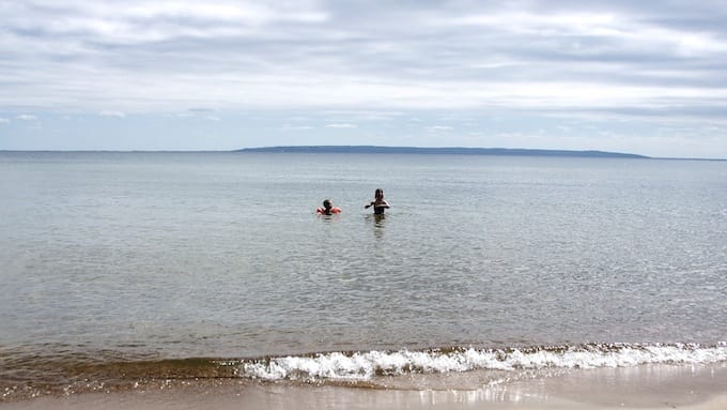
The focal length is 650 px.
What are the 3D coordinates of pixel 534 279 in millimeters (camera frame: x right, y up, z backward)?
(5361, -2353, -20484)

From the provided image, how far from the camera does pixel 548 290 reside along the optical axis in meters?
19.0

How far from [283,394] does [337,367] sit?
61.1 inches

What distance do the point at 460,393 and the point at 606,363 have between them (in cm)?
359

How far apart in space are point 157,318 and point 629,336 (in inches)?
425

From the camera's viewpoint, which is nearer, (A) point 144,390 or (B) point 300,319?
(A) point 144,390

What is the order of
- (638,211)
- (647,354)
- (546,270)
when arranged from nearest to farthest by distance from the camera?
(647,354) < (546,270) < (638,211)

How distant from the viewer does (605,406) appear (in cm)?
1027

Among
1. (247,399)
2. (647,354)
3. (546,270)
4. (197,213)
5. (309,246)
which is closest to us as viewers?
(247,399)

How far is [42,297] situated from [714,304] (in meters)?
17.8

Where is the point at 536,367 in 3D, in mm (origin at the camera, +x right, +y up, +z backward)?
(3263, -3071, -12312)

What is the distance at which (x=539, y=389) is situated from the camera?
36.3 ft

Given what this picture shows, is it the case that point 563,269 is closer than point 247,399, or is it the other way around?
point 247,399

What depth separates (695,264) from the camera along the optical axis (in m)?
23.7

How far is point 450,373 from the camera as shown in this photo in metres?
11.9

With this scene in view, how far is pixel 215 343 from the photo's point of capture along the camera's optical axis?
1349cm

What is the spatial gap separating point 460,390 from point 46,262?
16.7m

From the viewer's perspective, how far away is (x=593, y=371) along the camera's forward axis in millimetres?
12117

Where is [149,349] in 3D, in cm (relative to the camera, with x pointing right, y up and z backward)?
(-429, -289, -1303)

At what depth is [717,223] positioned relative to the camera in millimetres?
40344

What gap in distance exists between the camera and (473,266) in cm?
2272

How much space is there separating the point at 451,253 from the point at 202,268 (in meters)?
9.54
